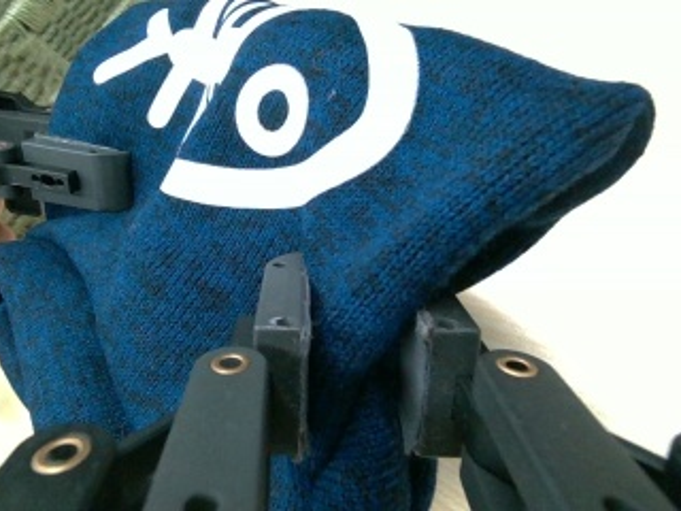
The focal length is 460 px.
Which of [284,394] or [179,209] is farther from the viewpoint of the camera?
[179,209]

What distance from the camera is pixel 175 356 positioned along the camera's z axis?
0.12 m

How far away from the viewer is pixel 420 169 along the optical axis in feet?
0.28

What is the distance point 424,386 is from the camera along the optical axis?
0.254ft

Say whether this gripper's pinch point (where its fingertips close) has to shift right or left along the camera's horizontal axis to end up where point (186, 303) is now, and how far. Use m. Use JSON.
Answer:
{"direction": "left", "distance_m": 0.039}

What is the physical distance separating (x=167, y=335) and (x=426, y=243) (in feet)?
0.25

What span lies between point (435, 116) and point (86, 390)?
0.378 ft

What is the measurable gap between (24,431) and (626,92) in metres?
0.33

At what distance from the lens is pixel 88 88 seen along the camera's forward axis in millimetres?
175

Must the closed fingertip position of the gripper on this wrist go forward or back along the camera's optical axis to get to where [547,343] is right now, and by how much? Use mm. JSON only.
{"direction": "forward", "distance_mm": 52}

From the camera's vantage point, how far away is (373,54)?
0.324 ft

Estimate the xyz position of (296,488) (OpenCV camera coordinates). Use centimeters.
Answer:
(-0.8, 4.5, 8.8)

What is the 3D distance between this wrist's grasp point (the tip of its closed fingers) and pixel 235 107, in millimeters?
58

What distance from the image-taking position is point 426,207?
8.2 centimetres

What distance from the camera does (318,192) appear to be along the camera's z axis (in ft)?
0.33

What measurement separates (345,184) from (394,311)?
0.03m

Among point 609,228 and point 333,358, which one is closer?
point 333,358

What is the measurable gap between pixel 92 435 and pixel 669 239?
180 mm

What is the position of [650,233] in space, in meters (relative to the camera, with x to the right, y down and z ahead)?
(0.105, -0.008, 0.168)

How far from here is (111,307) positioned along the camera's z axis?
0.447 ft

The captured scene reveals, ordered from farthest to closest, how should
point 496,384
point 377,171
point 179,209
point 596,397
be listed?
point 596,397 → point 179,209 → point 377,171 → point 496,384

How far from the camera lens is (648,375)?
14.9 cm

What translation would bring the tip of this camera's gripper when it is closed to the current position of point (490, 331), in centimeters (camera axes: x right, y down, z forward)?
(5.6, 1.9, 6.2)

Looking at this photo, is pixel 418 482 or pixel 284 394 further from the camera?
pixel 418 482

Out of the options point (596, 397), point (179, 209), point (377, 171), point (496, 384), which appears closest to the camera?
point (496, 384)

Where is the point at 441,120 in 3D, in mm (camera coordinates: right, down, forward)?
(18, -25, 87)

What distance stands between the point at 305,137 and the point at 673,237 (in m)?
0.13
